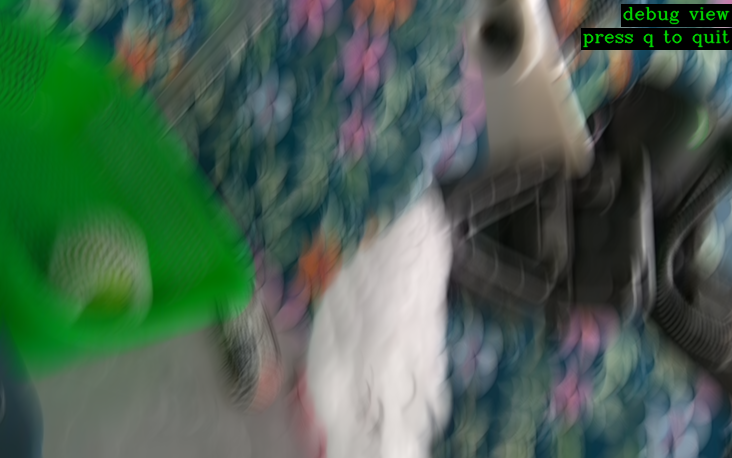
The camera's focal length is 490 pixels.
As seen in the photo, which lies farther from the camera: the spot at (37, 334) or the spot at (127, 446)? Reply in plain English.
The spot at (127, 446) lies farther out.
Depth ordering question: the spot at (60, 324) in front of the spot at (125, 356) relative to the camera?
yes
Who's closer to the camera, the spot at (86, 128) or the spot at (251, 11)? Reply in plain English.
That would be the spot at (86, 128).
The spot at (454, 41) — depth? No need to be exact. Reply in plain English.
71 cm.
